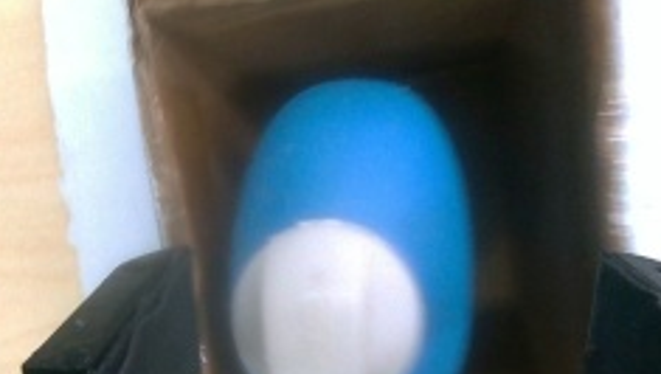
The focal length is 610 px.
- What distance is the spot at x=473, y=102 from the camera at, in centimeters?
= 26.2
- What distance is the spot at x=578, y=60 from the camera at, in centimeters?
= 13.6
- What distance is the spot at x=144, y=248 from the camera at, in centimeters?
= 32.2
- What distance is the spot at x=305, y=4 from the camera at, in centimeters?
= 15.0
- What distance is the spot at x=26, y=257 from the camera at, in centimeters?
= 34.2
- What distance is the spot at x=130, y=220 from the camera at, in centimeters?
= 32.3
